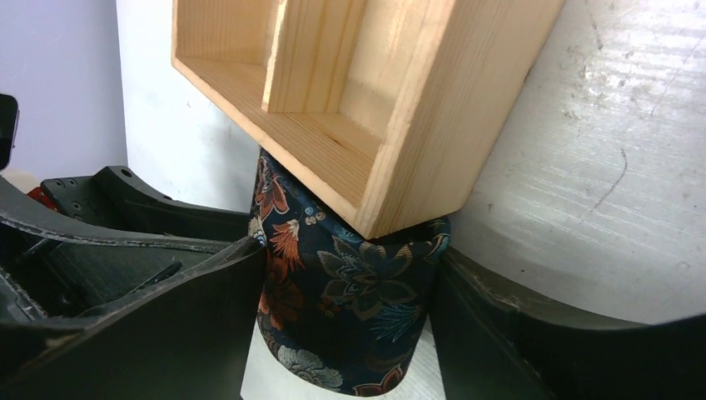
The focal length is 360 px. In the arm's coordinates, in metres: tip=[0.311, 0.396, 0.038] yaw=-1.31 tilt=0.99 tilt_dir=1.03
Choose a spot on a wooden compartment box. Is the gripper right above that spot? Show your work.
Wooden compartment box: at (369, 87)
Where the gripper would land: (388, 229)
Offset right in the picture ≈ -0.011 m
Offset up in the picture ≈ 0.064 m
Picture right, in the arm's axes = (cos(yaw), sin(yaw)) = (cos(-1.31), sin(-1.31)) = (0.258, -0.966)
Picture up, in the arm's axes = (-sin(yaw), cos(yaw)) = (0.966, 0.258)
Move = offset right × picture right + offset up × picture up = -0.011 × (0.258, -0.966) + 0.064 × (0.966, 0.258) = (0.059, 0.027) m
New position = tip + move = (0.311, 0.396) + (0.059, 0.027) = (0.370, 0.423) m
Distance to move = √(0.059² + 0.027²) = 0.065 m
Lined up (within 0.02 m)? 0.065 ≥ 0.02, so no
